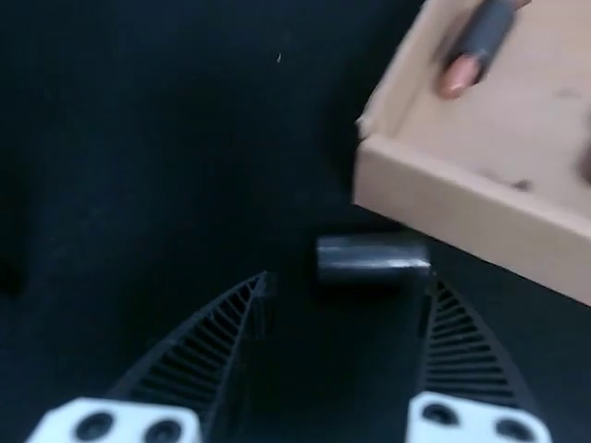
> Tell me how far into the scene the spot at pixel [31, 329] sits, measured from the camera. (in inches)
Approximately 6.6 in.
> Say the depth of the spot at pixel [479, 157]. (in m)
Close to 0.180 m.
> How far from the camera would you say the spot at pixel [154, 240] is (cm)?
Around 18.1 cm.
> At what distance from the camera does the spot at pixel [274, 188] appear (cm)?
It's roughly 18.8 cm from the lens.
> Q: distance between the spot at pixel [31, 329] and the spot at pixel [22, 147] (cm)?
Roughly 9.4 cm in a straight line.
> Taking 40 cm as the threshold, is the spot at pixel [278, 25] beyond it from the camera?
no
